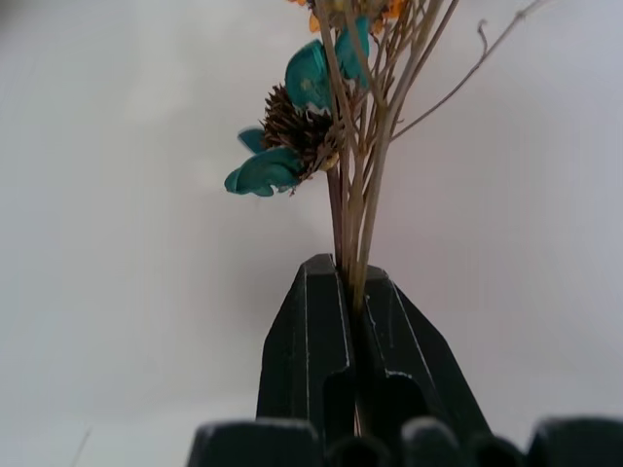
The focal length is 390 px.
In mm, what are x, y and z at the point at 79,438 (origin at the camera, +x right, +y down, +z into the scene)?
(-69, 63, 116)

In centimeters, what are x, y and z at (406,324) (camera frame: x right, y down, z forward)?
(1.8, 1.7, 7.1)

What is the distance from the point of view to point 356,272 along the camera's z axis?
0.276ft

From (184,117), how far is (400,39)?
0.246 feet

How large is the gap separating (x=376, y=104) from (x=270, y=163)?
2.9 cm

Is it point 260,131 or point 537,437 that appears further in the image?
point 260,131

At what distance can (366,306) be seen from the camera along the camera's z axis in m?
0.074

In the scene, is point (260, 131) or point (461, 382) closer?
point (461, 382)

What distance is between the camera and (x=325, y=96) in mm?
92

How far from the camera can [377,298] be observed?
7.6 cm

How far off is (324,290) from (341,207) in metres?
0.024

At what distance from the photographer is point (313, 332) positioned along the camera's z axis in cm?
6.7

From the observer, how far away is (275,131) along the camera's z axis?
0.102 metres

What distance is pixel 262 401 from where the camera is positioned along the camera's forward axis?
60mm

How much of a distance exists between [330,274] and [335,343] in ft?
0.064

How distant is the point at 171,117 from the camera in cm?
13.0

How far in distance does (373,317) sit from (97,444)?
0.329ft

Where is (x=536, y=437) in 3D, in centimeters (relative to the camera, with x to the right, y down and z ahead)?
(2.8, 2.5, 4.7)

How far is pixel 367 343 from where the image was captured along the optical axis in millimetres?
68
